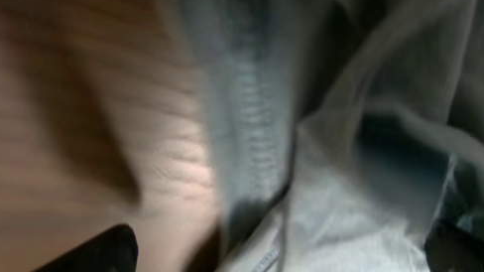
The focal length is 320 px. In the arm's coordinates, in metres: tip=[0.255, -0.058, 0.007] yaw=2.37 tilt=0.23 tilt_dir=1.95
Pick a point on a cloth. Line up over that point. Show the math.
Cloth: at (397, 59)
Where the gripper would land: (272, 213)
Gap right in the picture ≈ 0.032 m
Gap up in the picture ≈ 0.050 m
Picture right, in the arm's axes = (cos(yaw), sin(yaw)) = (cos(2.37), sin(2.37)) = (-0.717, 0.697)
Picture up, in the arm's axes = (-sin(yaw), cos(yaw)) = (-0.697, -0.717)
Move = gap right × picture right + gap up × picture up = 0.032 × (-0.717, 0.697) + 0.050 × (-0.697, -0.717) = (-0.058, -0.014) m
New position = tip + move = (0.255, -0.058) + (-0.058, -0.014) = (0.197, -0.072) m
Length of the move = √((-0.058)² + (-0.014)²) = 0.060 m
Lined up to begin with (within 0.02 m)? 0.060 ≥ 0.02, so no
